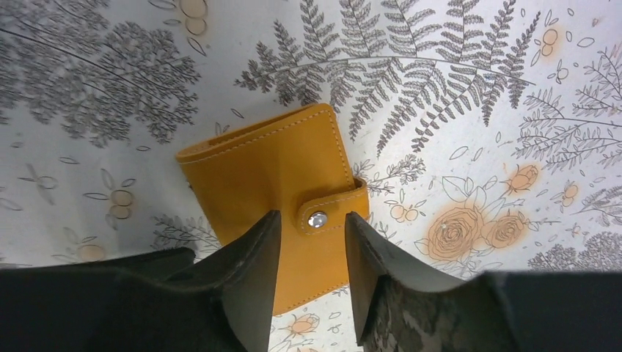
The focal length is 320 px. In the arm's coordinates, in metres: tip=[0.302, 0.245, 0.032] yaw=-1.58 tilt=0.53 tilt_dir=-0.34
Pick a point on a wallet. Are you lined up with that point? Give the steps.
Wallet: at (273, 166)
Spot straight below the gripper: (309, 212)
Gap right in the image ≈ -0.016 m
Gap up in the image ≈ 0.024 m
Image right, in the arm's axes = (cos(yaw), sin(yaw)) = (cos(-1.58), sin(-1.58)) = (-0.009, -1.000)
Image up, in the arm's axes = (-sin(yaw), cos(yaw)) = (1.000, -0.009)
Move = gap right × image right + gap up × image up = -0.016 × (-0.009, -1.000) + 0.024 × (1.000, -0.009) = (0.024, 0.016) m
Goal = tip + move = (0.302, 0.245) + (0.024, 0.016) = (0.326, 0.261) m
Distance to move = √(0.024² + 0.016²) = 0.029 m
Lined up (within 0.02 m)? 0.029 ≥ 0.02, so no
